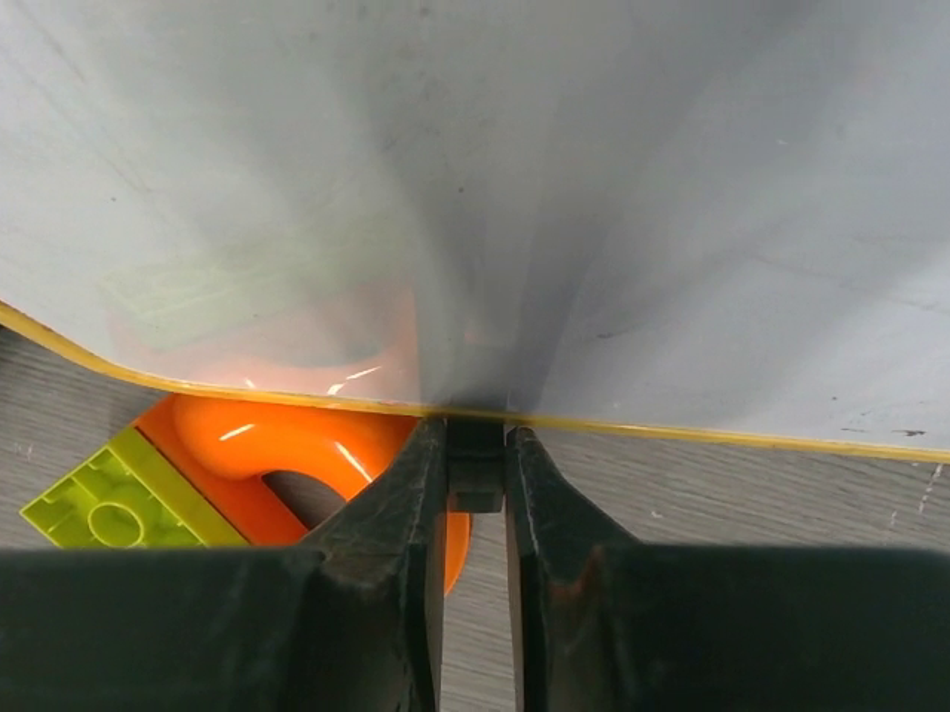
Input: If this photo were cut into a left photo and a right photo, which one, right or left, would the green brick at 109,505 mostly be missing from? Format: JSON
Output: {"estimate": "right"}
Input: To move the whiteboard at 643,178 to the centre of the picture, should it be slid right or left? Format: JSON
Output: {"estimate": "left"}
